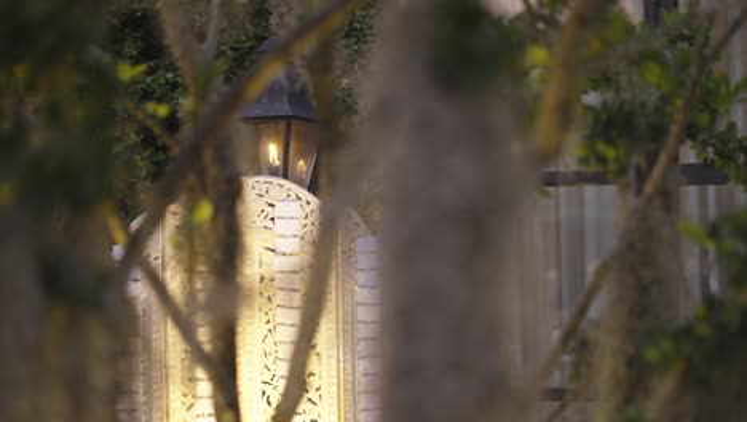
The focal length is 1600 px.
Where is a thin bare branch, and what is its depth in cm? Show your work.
Pixel: (190, 336)
Edges: (141, 259), (237, 413)
Span in pixels = sqrt((237 - 141)^2 + (413 - 259)^2) = 181 px
Physical span ≈ 36.6 cm
Depth = focal length * physical span / span in pixels = 1600 * 36.6 / 181 = 323.5 cm
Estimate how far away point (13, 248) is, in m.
2.644
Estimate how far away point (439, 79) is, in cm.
266.3
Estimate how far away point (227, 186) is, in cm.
341.0
